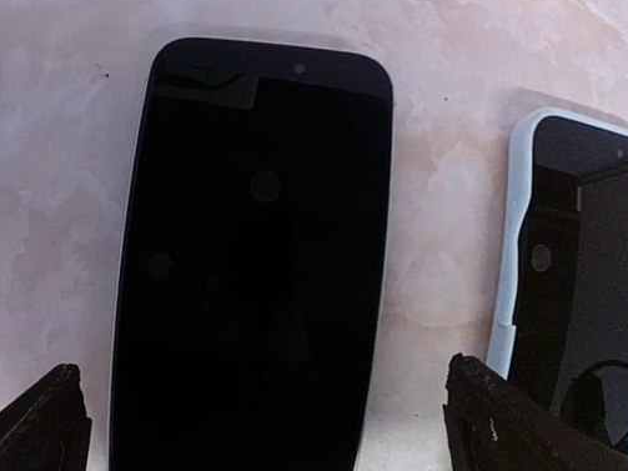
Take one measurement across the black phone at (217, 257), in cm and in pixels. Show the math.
Real size ~ 6.9 cm
Opposite edges: (124, 250), (382, 272)
Size in the image = sqrt((382 - 124)**2 + (272 - 250)**2) = 259 px
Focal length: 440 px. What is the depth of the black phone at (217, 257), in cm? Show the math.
Distance = focal length * real size / size in the image = 440 * 6.9 / 259 = 11.7 cm
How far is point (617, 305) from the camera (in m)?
0.107
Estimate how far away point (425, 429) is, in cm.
11.2
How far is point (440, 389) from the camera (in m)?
0.115
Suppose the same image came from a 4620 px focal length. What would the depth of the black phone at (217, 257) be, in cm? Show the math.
Distance = focal length * real size / size in the image = 4620 * 6.9 / 259 = 123.1 cm
